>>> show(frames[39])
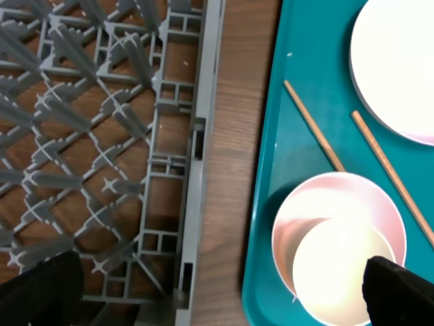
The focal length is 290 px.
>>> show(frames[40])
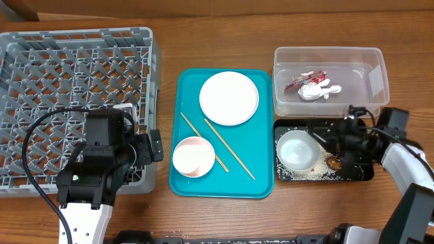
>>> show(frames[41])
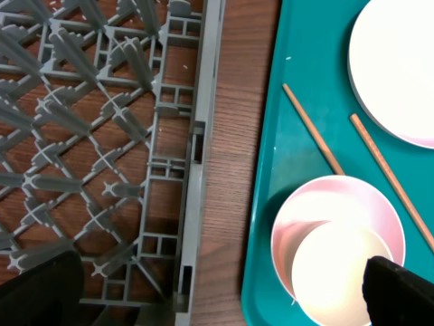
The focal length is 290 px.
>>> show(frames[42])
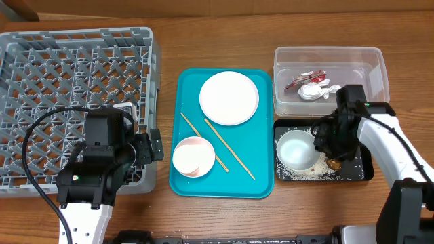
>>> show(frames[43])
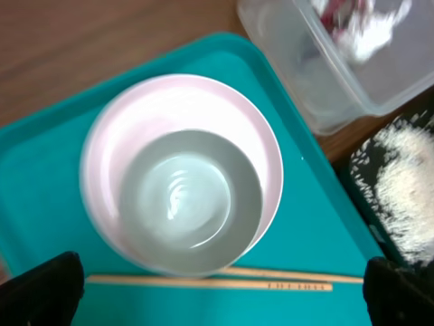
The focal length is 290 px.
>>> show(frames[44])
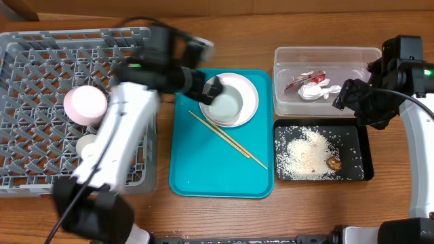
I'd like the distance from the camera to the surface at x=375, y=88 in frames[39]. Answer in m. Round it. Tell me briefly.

Around 0.31 m.

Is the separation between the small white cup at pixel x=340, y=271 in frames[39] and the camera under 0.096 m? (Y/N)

N

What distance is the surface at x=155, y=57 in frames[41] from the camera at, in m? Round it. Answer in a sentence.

The camera is 0.29 m from the surface at x=155, y=57 in frames[41].

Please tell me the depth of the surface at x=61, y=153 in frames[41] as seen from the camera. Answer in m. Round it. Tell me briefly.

Roughly 0.28 m from the viewpoint.

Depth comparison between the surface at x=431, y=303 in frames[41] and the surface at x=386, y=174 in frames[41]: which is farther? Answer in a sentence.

It would be the surface at x=386, y=174 in frames[41].

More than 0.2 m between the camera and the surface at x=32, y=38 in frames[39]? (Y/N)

Y

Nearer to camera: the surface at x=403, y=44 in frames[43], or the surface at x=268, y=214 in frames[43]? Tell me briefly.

Should be the surface at x=268, y=214 in frames[43].

